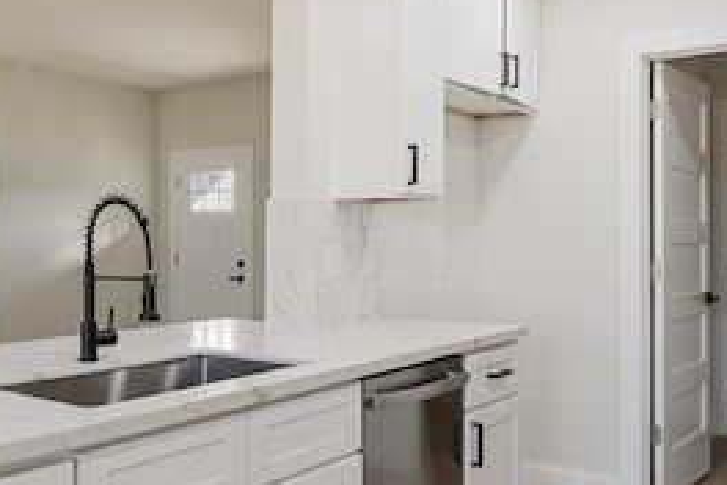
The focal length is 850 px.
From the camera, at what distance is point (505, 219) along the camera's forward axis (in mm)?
4125

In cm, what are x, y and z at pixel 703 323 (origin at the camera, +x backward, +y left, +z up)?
(-453, -170, -42)

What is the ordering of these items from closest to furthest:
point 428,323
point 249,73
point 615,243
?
point 428,323 → point 615,243 → point 249,73

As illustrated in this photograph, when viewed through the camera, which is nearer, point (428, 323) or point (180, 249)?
point (428, 323)

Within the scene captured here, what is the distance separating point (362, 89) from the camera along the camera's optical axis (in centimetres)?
313

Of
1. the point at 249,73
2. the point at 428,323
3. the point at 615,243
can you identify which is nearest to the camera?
the point at 428,323

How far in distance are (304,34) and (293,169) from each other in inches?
19.4

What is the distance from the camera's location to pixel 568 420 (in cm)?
396

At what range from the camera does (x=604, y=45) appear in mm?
3929

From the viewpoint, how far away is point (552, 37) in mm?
4044

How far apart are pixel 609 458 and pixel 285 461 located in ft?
7.82

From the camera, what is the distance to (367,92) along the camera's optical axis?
3116mm

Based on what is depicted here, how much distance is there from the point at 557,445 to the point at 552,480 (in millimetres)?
166

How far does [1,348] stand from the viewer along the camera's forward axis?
7.52 ft

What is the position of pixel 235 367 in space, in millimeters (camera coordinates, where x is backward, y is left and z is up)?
(-2309, 360, -346)

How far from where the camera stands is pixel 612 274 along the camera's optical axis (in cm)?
386

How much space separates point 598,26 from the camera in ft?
13.0

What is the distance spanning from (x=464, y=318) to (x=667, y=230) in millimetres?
985

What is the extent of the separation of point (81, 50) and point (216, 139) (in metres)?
1.52

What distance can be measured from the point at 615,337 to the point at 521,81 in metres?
1.19

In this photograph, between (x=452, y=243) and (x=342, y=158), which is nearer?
(x=342, y=158)

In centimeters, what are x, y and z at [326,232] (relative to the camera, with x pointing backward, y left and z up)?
(-313, 15, 3)

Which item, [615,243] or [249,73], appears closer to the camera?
[615,243]
